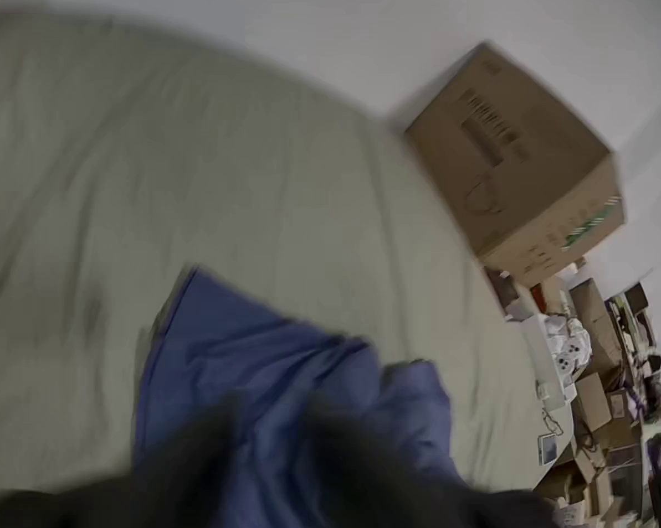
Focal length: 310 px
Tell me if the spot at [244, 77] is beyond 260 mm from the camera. yes
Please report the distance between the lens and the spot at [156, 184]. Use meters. around 0.297 m
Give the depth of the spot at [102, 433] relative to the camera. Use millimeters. around 160 mm
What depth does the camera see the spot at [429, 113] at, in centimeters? around 102.3 cm
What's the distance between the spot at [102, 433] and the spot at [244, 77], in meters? around 0.636 m
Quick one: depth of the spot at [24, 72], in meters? around 0.231 m
